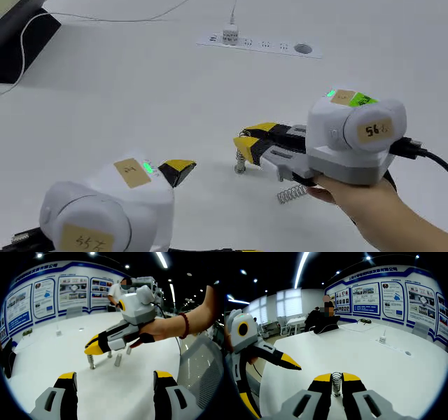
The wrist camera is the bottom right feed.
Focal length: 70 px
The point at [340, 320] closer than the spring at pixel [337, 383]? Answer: No.
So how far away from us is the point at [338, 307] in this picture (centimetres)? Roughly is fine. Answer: 346 centimetres.
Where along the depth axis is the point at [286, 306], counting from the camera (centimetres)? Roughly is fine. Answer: 332 centimetres.
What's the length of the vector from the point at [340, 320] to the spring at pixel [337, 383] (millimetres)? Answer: 3699 millimetres.
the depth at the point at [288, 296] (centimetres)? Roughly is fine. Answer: 318 centimetres.
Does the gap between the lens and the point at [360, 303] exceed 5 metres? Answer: No.
